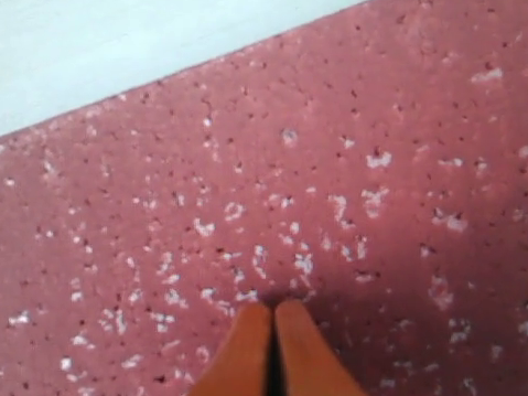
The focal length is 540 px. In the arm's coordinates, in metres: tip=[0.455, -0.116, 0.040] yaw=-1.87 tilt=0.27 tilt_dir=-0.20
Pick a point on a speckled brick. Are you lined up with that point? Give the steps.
Speckled brick: pixel (399, 162)
Going straight down, the gripper lands at: (274, 336)
Offset right in the picture ≈ 0.027 m
Offset up in the picture ≈ 0.040 m
Picture right, in the arm's axes = (cos(yaw), sin(yaw)) = (cos(-1.87), sin(-1.87)) = (-0.295, -0.956)
Picture up, in the arm's axes = (-sin(yaw), cos(yaw)) = (0.956, -0.295)
Move = offset right × picture right + offset up × picture up = 0.027 × (-0.295, -0.956) + 0.040 × (0.956, -0.295) = (0.030, -0.038) m
New position = tip + move = (0.455, -0.116) + (0.030, -0.038) = (0.485, -0.154) m
Distance to move = √(0.030² + (-0.038)²) = 0.048 m
Lined up (within 0.02 m)? 0.048 ≥ 0.02, so no
